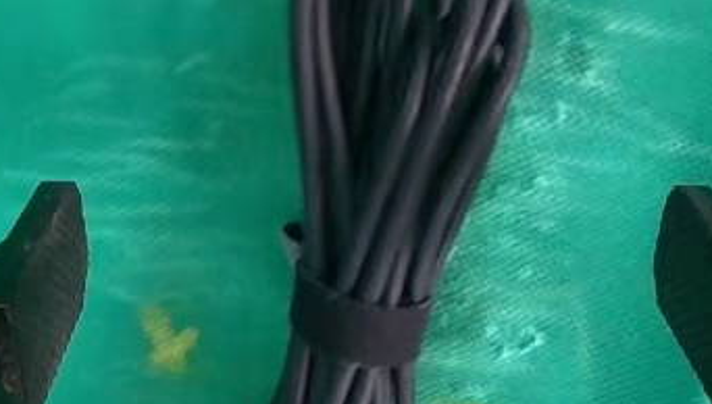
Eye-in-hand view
camera range gap the spot at 521,259 over the spot at 300,69 (centimetres):
3
distance from camera to the spot at 55,121 (centimetres):
18
Distance (the spot at 521,259, the spot at 55,121) (centimetres):
10
the spot at 38,150 distance from viewpoint (centimetres):
18
camera-to-spot at 157,357 distance (centimetres):
19
